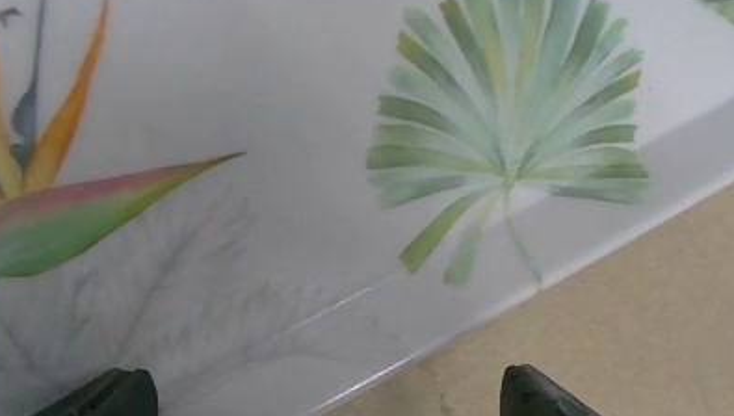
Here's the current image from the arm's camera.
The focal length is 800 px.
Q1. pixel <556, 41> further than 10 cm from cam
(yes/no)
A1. yes

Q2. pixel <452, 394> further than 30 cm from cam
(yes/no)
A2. no

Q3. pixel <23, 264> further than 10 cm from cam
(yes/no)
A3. yes

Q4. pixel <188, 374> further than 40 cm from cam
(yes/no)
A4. no

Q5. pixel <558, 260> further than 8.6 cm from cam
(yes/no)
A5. yes

